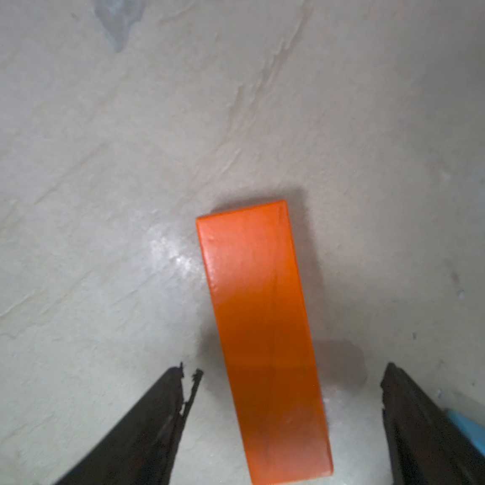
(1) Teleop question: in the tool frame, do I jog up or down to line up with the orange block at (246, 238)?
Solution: Up
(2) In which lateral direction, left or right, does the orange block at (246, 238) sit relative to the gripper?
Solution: Left
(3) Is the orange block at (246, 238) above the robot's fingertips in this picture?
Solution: Yes
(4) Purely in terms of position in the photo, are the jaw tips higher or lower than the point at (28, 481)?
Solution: Higher
